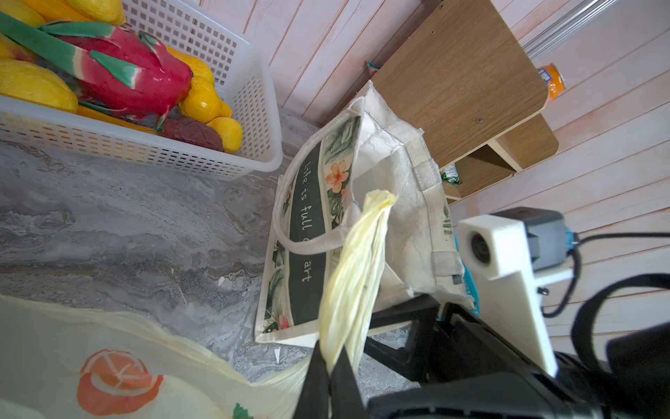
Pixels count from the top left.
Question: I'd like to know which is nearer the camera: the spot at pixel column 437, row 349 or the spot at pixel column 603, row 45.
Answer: The spot at pixel column 437, row 349, I think.

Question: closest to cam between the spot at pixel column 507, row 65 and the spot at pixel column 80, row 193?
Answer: The spot at pixel column 80, row 193 sits closer.

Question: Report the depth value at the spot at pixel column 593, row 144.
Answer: Somewhere near 21.9 inches.

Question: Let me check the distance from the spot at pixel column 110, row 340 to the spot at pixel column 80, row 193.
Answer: Around 6.4 inches, point to point.

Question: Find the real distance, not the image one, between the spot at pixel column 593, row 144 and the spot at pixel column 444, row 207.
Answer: It comes to 23.7 inches.

